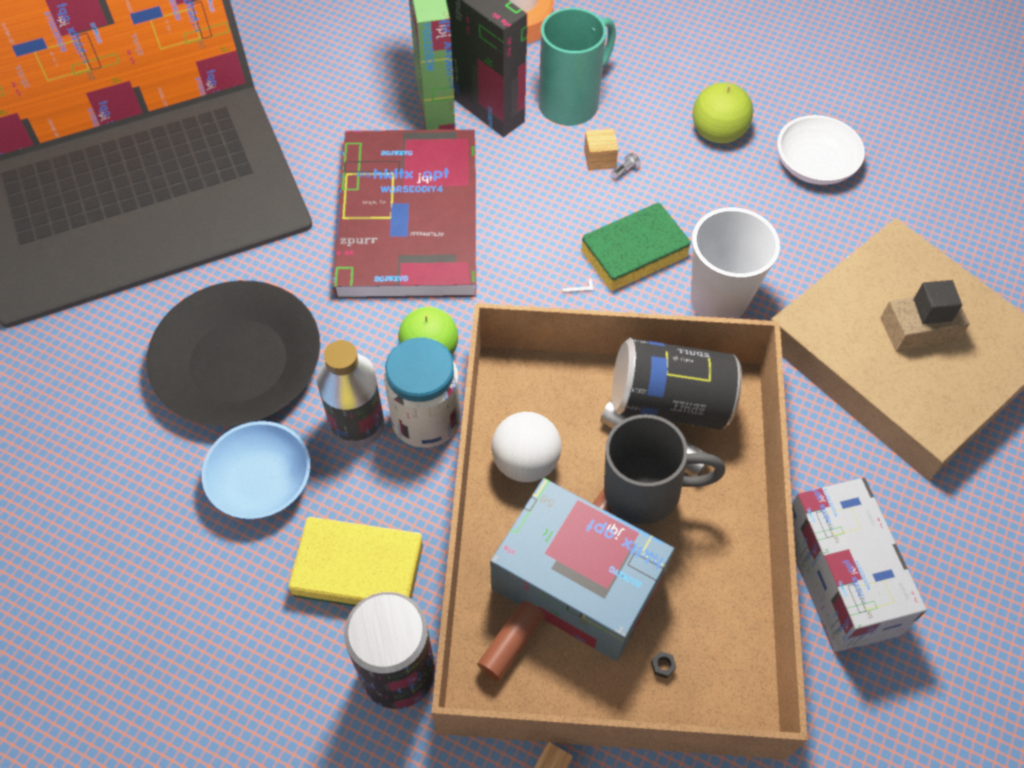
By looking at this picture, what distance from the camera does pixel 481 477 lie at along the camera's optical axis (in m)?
1.05

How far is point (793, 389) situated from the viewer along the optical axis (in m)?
1.11

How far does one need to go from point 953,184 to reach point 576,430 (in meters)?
0.55

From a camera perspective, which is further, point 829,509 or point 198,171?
point 198,171

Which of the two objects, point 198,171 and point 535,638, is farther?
point 198,171

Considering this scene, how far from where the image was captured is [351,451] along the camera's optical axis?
1072mm

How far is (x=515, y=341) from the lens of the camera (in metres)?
1.12

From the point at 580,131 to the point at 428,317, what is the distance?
351 mm

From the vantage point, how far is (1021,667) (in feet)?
3.17

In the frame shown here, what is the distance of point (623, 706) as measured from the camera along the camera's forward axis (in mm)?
945

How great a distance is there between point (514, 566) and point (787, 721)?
26.2 cm

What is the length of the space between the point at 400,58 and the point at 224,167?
270 mm

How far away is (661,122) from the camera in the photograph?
4.256ft

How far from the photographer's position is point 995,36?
4.514 ft

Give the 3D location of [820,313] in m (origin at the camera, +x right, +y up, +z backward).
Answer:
(0.315, 0.072, -1.108)

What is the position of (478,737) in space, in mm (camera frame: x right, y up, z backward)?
(-29, -304, -934)

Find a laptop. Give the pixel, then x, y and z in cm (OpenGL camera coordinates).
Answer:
(129, 150), at (-44.1, 27.0, -125.2)
